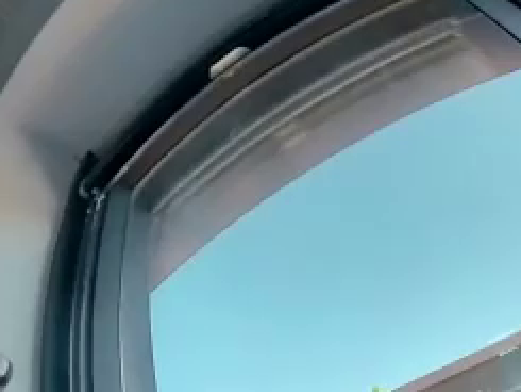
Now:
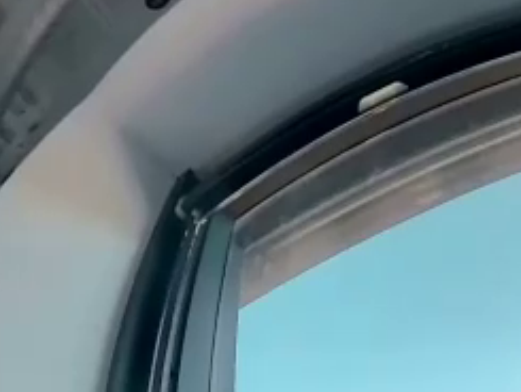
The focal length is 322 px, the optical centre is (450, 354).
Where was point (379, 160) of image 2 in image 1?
[242, 117]
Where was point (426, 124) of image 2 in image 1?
[281, 77]
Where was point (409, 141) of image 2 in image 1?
[266, 96]
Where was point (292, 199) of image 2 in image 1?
[175, 163]
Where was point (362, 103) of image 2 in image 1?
[213, 69]
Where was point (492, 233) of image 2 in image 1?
[316, 170]
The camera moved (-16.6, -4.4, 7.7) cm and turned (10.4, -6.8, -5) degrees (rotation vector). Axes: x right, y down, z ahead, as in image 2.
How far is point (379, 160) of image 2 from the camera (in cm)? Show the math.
Match in image 1: (242, 117)
Lens distortion: too large to triangulate
Depth ≈ 49.3 cm
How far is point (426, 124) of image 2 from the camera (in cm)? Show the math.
Match in image 1: (281, 77)
Lens distortion: too large to triangulate
Depth ≈ 48.2 cm
